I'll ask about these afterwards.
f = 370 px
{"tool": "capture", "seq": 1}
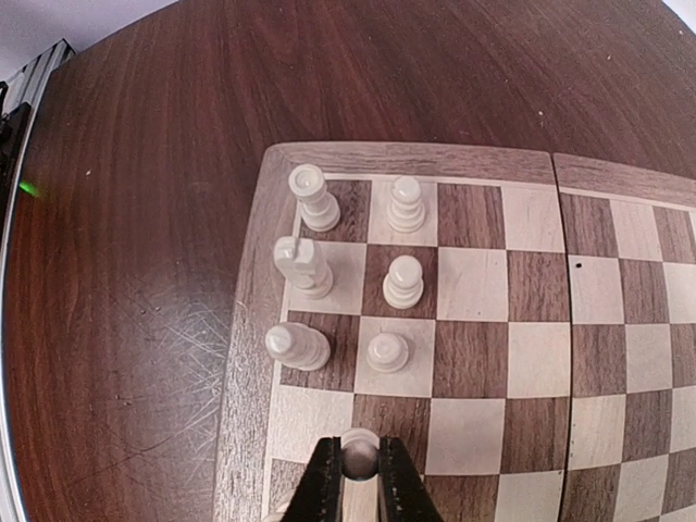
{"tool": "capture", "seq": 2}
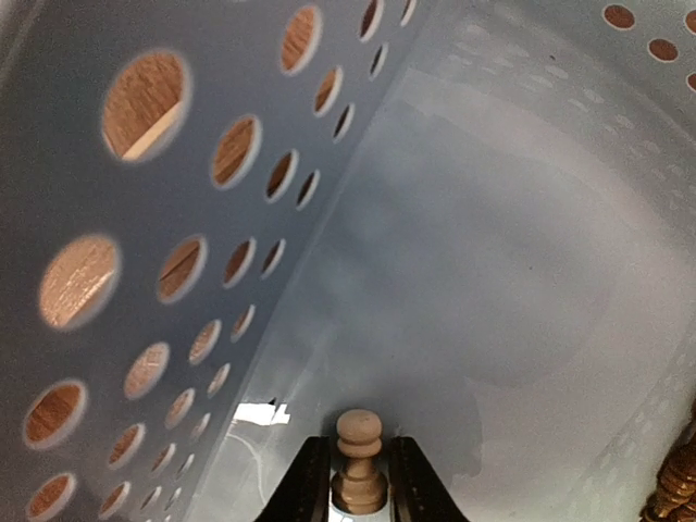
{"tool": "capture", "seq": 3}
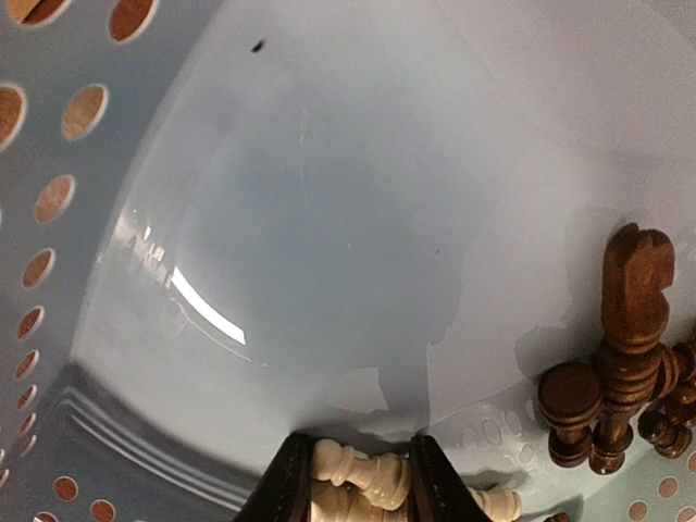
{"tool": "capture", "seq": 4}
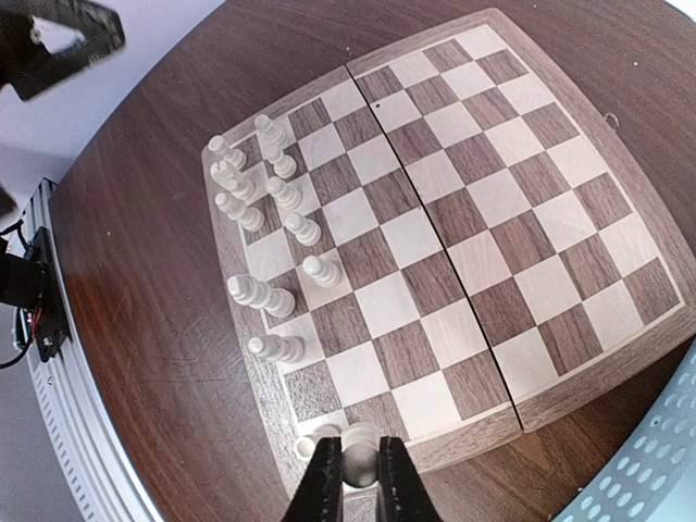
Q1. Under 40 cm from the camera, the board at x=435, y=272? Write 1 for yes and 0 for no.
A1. 1

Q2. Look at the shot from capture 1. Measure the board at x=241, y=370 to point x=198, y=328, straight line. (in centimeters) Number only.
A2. 4.8

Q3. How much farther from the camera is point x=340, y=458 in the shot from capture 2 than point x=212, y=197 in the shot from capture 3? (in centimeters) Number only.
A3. 2.9

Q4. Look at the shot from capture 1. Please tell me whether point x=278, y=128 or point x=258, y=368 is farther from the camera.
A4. point x=278, y=128

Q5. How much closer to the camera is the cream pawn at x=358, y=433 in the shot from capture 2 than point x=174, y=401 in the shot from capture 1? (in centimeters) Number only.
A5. 7.9

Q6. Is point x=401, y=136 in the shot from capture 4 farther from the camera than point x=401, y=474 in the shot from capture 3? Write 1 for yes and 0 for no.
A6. 1

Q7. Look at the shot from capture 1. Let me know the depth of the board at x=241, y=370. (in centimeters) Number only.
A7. 14.3

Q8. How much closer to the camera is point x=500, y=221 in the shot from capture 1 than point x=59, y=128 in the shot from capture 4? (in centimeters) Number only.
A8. 25.1

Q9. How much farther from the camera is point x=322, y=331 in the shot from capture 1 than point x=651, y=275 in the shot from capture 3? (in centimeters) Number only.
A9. 8.0

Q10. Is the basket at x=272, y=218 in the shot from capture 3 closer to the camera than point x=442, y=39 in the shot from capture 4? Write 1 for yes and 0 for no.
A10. 1

